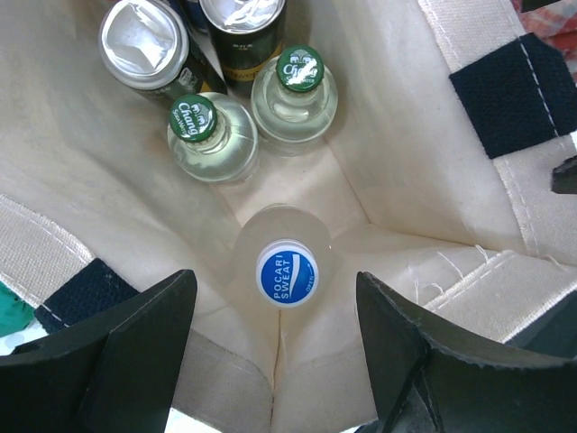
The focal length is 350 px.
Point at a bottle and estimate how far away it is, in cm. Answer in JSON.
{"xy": [295, 96], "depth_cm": 20.6}
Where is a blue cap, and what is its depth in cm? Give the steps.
Location: (287, 270)
Endpoints: (287, 239), (287, 307)
Span in pixels = 307 − 239 = 68 px
Actual span ≈ 3.1 cm
Distance = focal length × actual span ÷ span in pixels = 350 × 3.1 ÷ 68 = 16.0 cm
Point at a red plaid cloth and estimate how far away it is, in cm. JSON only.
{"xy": [554, 22], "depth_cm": 33.8}
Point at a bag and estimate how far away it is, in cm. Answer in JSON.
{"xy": [427, 187], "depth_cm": 19.1}
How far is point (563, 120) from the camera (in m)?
0.123
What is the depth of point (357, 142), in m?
0.277
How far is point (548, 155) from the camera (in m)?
0.132
